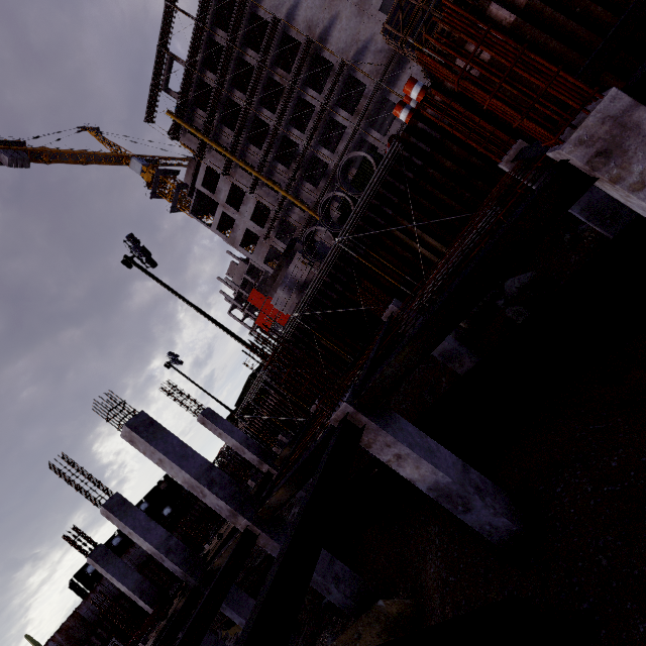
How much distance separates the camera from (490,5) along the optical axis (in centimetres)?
977

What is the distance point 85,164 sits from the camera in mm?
51719

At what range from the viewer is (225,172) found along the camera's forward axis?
39.2 m

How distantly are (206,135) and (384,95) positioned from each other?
69.3 ft

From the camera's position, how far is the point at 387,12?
105 feet

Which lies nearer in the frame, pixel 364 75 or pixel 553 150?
pixel 553 150

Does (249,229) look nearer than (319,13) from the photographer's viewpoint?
No

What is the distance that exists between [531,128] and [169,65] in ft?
159

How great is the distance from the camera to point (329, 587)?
26.5ft

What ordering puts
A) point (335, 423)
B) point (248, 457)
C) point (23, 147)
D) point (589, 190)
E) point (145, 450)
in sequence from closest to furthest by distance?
1. point (335, 423)
2. point (589, 190)
3. point (145, 450)
4. point (248, 457)
5. point (23, 147)

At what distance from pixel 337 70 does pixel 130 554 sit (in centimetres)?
5047

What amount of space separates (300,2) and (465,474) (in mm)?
42190

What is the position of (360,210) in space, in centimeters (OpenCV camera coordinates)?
(156, -464, 1330)

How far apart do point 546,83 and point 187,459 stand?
33.0 feet

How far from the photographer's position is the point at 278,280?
67.6 ft

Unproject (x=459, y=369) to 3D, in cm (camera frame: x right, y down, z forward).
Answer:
(421, 145, 995)

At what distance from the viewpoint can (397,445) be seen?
18.3 ft

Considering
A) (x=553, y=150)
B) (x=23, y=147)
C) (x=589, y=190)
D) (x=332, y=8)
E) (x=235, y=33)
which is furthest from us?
(x=23, y=147)

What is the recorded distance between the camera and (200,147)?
39000 mm

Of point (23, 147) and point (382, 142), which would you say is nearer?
point (382, 142)

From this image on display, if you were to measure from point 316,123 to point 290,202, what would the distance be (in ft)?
29.0

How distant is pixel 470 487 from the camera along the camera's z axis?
555 cm

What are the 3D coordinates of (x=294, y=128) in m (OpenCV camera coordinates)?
(-3.17, -21.43, 35.62)
